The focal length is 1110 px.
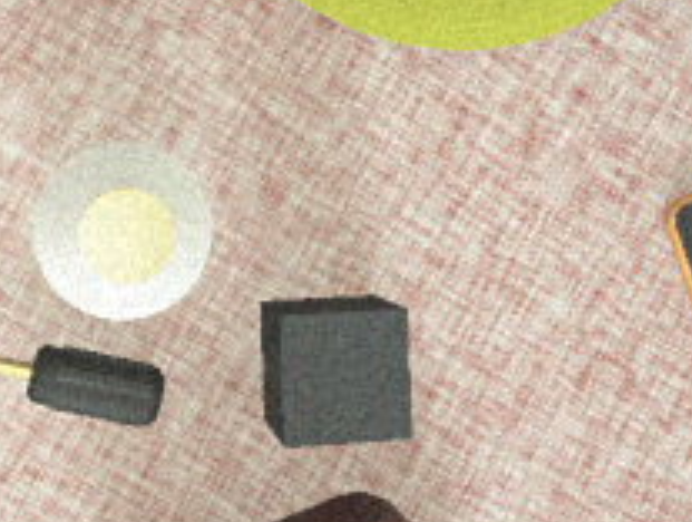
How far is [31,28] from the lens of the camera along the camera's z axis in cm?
44.6

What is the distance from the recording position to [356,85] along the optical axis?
47.9 cm

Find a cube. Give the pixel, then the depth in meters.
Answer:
(335, 369), 0.434 meters

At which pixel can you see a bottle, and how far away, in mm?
[122,229], 339 mm

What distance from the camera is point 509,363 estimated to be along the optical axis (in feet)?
1.66

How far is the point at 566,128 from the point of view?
1.650ft

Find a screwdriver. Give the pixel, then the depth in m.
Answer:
[78, 383], 0.438 m
